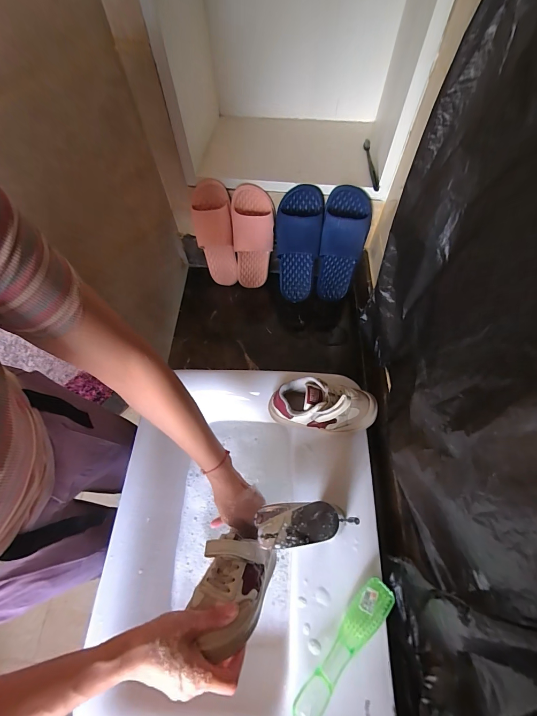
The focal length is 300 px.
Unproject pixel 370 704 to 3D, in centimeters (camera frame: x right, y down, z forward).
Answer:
(13.4, 45.6, 39.8)

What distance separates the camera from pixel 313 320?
81.3 centimetres

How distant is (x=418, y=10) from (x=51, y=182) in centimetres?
69.0

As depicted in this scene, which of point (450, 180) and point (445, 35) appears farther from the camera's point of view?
point (445, 35)

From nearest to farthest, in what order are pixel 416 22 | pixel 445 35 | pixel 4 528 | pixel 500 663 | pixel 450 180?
pixel 500 663 < pixel 450 180 < pixel 4 528 < pixel 445 35 < pixel 416 22

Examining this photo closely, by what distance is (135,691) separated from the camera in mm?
419

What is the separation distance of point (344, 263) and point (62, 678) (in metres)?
0.826

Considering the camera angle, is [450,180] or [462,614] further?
[450,180]

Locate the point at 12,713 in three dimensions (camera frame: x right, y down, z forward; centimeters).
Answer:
(-22.7, 31.6, 26.8)

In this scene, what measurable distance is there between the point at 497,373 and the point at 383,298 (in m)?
0.302

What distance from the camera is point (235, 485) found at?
478 mm

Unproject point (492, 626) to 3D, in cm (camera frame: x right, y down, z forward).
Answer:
(15.6, 18.7, 21.0)

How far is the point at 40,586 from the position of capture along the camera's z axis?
480 mm

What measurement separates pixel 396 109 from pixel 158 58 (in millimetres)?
489

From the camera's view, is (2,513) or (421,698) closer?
(2,513)

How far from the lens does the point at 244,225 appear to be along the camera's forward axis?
2.313 feet

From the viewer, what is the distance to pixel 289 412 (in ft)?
1.718

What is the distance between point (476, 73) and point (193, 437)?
19.53 inches

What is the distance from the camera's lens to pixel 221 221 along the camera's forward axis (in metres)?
0.719

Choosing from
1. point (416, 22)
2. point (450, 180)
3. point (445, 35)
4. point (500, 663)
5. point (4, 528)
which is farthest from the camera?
point (416, 22)

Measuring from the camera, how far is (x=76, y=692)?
0.943ft

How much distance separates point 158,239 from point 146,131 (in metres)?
0.244

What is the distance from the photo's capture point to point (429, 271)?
0.371 metres
